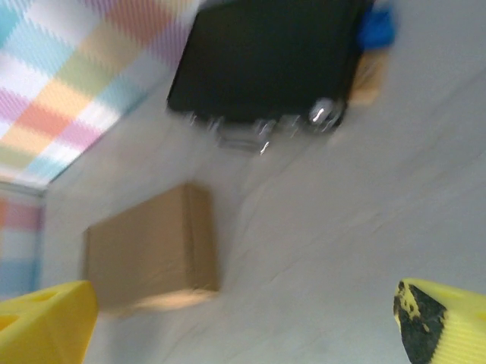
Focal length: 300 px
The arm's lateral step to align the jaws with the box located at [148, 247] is 14.0 cm left.
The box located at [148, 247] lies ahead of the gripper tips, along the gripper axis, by 29.1 cm.
